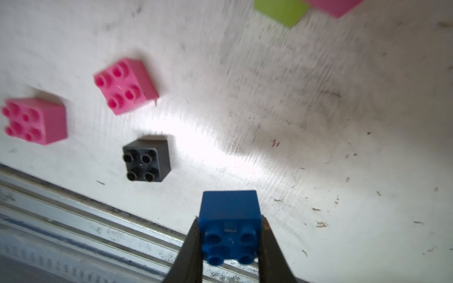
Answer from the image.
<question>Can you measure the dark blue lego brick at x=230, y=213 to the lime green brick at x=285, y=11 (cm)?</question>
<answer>Somewhere around 13.5 cm.</answer>
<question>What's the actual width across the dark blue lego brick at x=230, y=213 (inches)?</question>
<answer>1.3 in wide.</answer>
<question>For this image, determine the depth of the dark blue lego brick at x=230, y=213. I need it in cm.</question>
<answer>I'd estimate 8.8 cm.</answer>
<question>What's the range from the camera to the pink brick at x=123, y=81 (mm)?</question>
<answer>Roughly 122 mm from the viewpoint.</answer>
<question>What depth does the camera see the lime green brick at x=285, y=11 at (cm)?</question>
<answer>11.6 cm.</answer>
